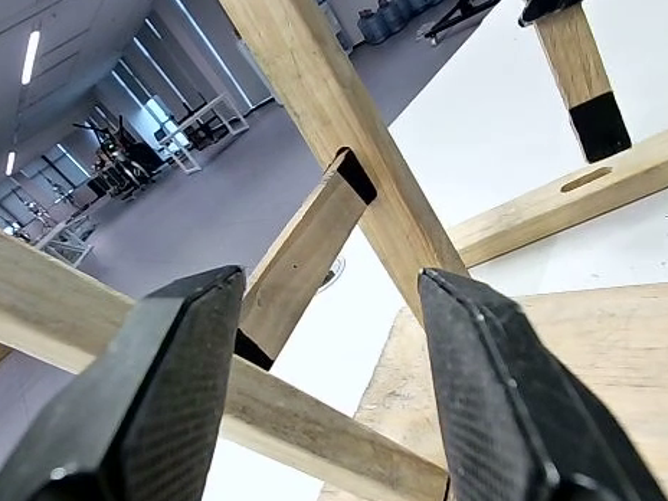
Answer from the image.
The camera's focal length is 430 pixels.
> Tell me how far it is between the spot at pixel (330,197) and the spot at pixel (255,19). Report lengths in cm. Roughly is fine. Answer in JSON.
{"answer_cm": 9}
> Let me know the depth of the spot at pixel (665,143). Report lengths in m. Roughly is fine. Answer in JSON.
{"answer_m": 0.27}
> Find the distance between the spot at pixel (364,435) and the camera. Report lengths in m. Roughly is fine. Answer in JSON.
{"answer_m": 0.16}
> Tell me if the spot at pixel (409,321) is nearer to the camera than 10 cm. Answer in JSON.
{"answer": false}
